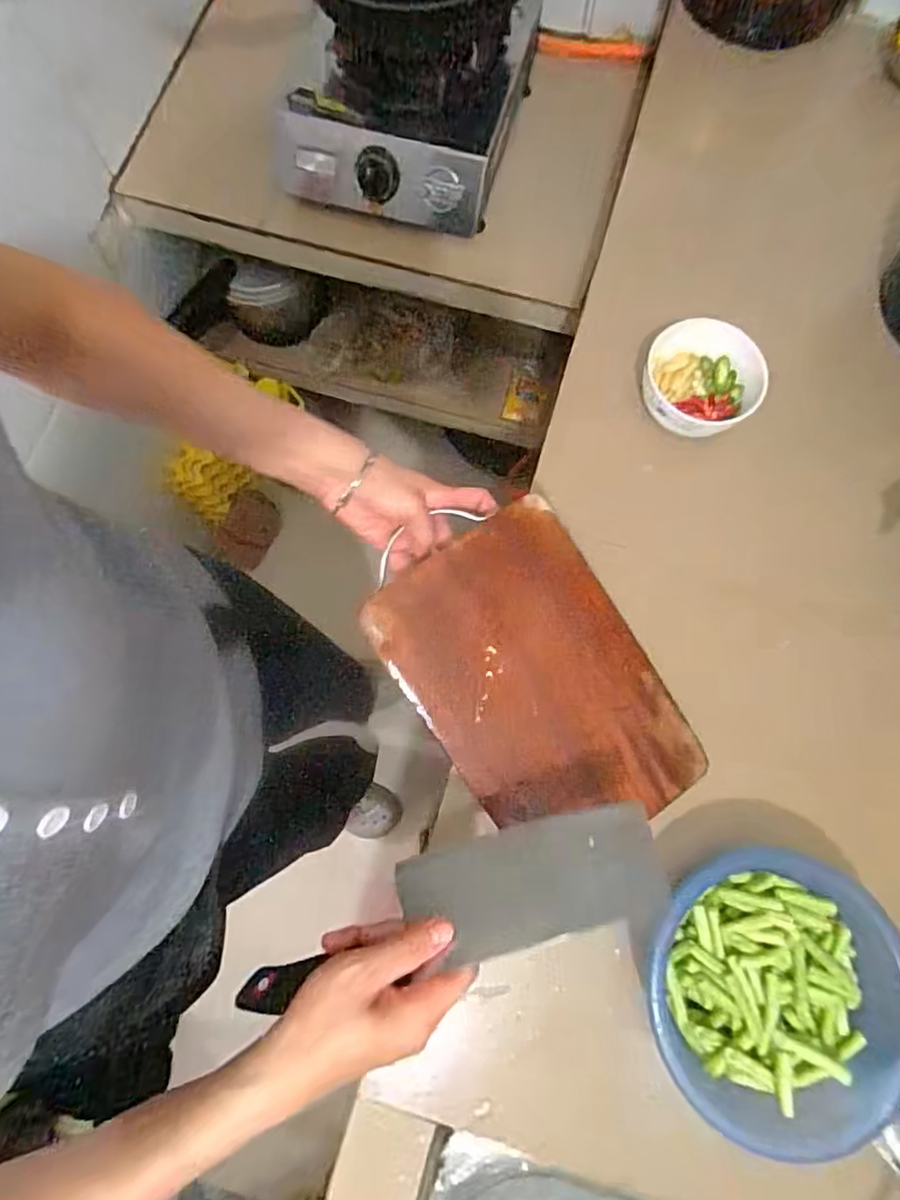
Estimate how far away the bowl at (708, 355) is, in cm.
56.4
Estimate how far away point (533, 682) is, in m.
0.458
